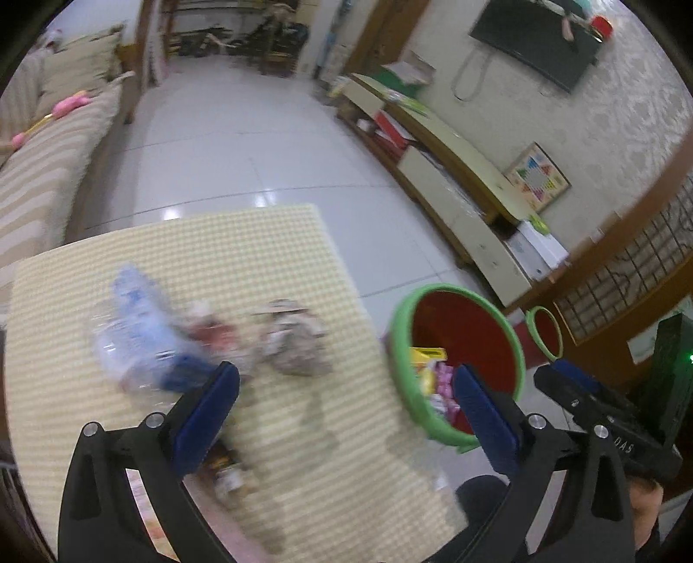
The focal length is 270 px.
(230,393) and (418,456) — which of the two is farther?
(418,456)

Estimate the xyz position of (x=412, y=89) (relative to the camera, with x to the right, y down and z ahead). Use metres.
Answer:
(0.462, -1.398, 1.418)

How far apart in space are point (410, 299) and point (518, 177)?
1.294 metres

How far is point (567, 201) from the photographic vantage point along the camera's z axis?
934 millimetres

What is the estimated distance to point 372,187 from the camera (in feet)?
4.330

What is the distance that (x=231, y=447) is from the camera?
191 mm

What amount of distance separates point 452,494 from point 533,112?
5.273ft

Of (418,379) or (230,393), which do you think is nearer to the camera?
(230,393)

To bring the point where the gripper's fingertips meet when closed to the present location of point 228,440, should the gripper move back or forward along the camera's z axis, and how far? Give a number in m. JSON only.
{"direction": "forward", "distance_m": 0.067}

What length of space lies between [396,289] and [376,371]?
0.717 m

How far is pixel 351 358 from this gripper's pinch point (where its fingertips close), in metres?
0.176

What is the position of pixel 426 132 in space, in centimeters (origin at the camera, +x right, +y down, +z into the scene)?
(40.6, -80.6, 113.7)

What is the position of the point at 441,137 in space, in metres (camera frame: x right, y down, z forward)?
(0.472, -0.769, 1.111)

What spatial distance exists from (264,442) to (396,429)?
0.474 feet

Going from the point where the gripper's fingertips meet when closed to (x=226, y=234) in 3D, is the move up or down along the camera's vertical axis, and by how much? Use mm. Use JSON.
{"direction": "up", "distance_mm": 112}

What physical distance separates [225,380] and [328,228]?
0.997m

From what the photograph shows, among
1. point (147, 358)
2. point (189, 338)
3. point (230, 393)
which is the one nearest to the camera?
point (230, 393)

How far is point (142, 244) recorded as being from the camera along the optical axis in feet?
0.903

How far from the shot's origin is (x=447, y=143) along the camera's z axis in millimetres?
1094

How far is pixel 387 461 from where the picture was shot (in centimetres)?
24.7

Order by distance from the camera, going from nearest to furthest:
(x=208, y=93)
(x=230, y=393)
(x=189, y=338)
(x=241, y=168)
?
(x=230, y=393) < (x=189, y=338) < (x=241, y=168) < (x=208, y=93)

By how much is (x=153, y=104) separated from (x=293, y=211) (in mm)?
2025

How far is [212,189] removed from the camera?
3.132 feet

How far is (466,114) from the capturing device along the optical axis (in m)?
1.243

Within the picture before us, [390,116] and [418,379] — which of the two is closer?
[418,379]

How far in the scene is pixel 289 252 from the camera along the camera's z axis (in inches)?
13.86

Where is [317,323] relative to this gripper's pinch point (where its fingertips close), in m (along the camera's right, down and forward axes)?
(-0.026, -0.006, 0.108)
